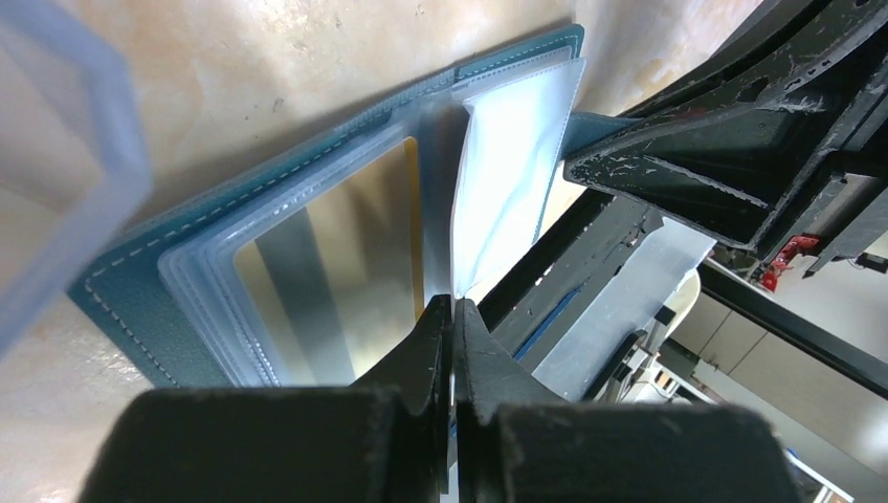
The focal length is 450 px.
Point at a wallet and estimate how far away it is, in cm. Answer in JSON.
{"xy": [232, 292], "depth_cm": 11.1}
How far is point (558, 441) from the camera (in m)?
0.032
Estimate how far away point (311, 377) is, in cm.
15.3
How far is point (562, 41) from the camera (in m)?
0.155
